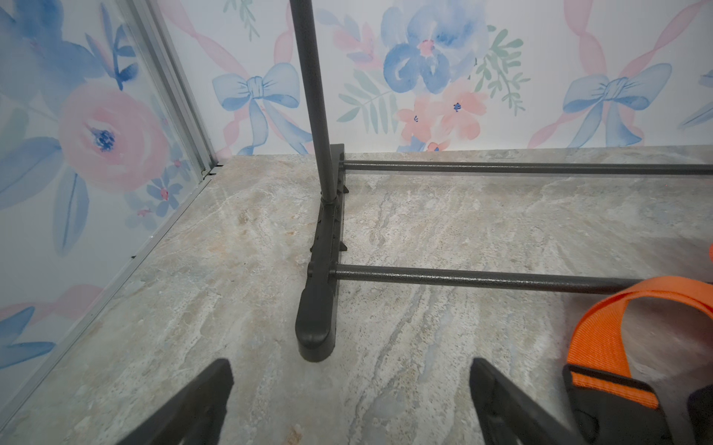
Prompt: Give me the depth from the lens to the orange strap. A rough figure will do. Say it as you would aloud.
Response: Seventeen centimetres

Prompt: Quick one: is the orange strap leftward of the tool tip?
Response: No

